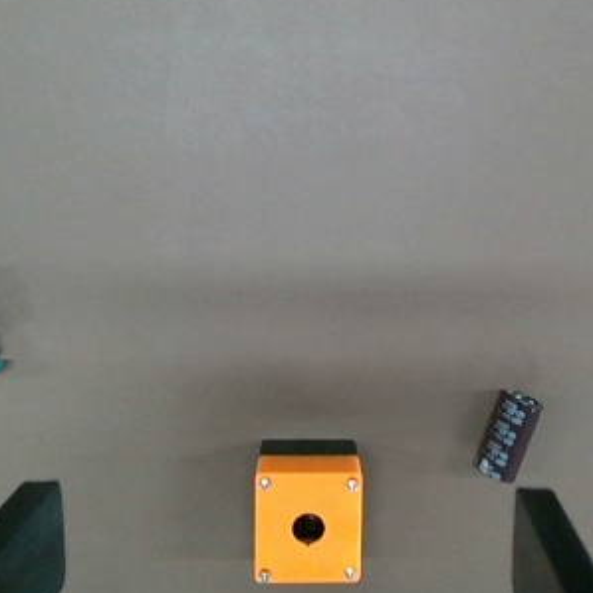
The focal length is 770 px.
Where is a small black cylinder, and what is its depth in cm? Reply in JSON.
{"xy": [508, 433], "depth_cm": 55.2}
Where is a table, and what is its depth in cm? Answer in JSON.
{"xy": [302, 145], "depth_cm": 55.1}
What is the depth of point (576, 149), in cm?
56.1
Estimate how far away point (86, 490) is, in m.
0.57
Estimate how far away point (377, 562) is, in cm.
58.2
